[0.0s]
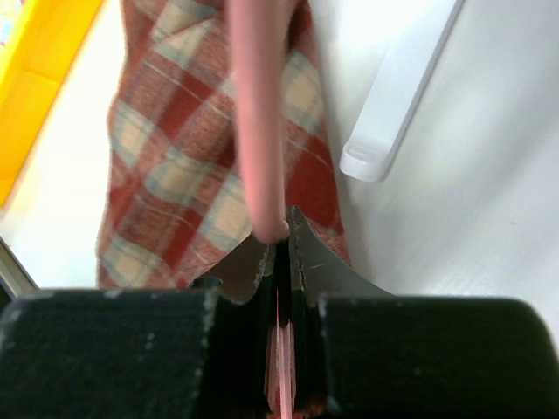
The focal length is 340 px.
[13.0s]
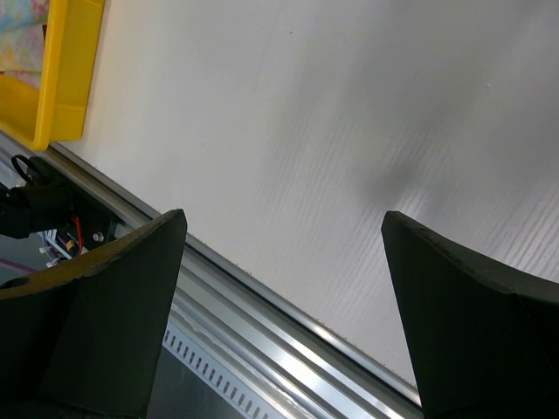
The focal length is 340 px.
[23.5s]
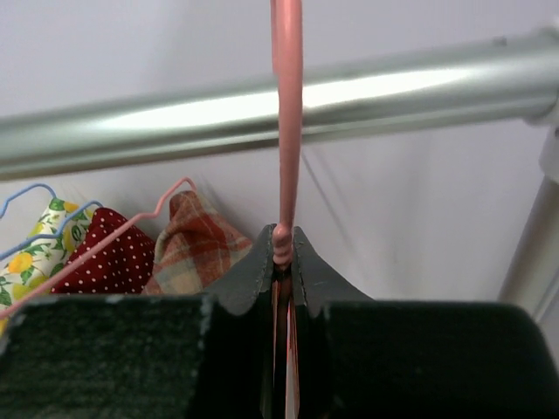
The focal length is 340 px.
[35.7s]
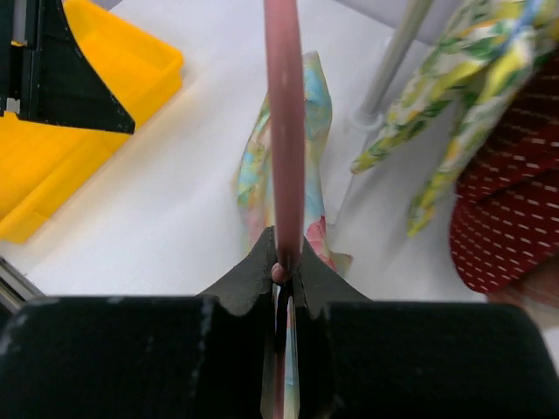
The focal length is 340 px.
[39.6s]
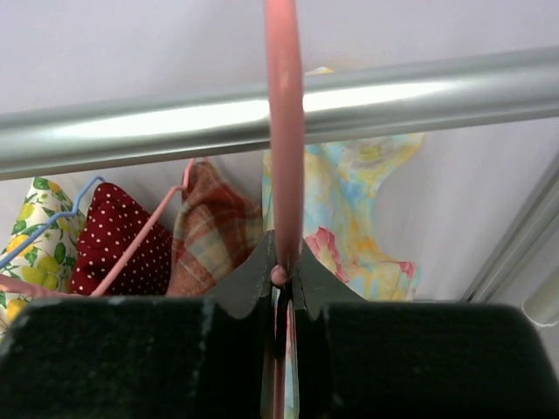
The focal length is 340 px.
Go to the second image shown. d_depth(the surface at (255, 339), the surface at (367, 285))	2 inches
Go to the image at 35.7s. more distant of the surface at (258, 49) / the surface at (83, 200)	the surface at (258, 49)
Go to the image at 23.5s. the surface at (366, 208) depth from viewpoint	14 inches
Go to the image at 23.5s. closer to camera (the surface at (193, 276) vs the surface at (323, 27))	the surface at (323, 27)
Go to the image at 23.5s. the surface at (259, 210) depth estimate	15 inches
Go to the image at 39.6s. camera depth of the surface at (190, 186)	13 inches
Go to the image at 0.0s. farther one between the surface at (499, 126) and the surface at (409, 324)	the surface at (499, 126)
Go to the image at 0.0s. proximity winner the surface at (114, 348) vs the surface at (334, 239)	the surface at (114, 348)
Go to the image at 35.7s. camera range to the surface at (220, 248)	19 inches
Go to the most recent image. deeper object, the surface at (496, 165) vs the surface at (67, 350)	the surface at (496, 165)
